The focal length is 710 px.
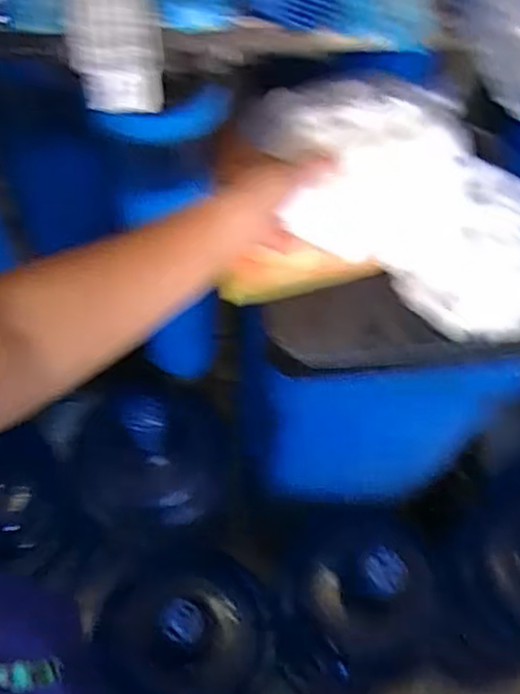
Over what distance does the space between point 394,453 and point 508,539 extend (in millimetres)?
194

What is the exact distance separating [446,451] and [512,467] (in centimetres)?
29.3

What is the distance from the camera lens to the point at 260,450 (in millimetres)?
1052

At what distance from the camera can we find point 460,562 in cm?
99.4

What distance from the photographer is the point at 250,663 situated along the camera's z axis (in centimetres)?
96.7

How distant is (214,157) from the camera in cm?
71.2

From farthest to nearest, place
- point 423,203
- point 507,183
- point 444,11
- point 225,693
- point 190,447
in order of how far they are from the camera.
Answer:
point 190,447, point 225,693, point 507,183, point 423,203, point 444,11

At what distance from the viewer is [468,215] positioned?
2.274ft

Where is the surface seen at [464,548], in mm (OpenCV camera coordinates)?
(290, 285, 991)

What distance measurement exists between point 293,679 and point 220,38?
890 mm

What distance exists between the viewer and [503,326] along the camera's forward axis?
686 mm

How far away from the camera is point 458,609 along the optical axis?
995mm

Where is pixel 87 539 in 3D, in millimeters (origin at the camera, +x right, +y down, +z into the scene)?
(-256, 286, 1052)

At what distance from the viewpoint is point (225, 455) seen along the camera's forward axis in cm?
105.2

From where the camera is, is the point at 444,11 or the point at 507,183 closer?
the point at 444,11

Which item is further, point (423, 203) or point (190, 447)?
point (190, 447)

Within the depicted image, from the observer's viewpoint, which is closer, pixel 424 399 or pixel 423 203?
pixel 423 203

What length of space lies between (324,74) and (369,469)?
1.887 feet

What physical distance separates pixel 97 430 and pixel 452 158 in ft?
2.23

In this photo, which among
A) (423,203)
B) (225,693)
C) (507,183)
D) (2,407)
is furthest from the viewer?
(225,693)

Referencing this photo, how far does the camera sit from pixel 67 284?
453 millimetres

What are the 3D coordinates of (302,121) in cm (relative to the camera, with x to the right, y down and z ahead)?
(3.8, -20.0, 63.8)

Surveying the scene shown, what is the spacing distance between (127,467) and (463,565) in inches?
20.04
